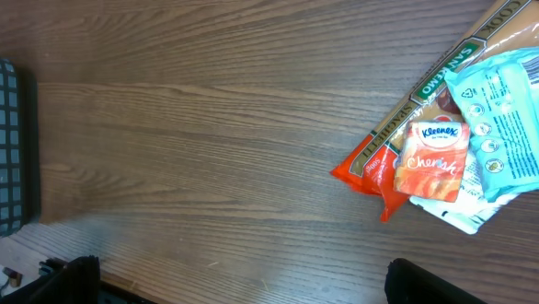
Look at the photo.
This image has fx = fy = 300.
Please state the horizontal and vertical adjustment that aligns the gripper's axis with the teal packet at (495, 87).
22.6 centimeters to the right and 2.4 centimeters up

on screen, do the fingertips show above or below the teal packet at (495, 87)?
below

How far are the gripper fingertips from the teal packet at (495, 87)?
approx. 30.2 centimeters

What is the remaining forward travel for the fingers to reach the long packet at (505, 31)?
approx. 23.3 centimeters

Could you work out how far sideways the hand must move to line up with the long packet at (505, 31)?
24.4 centimeters to the right

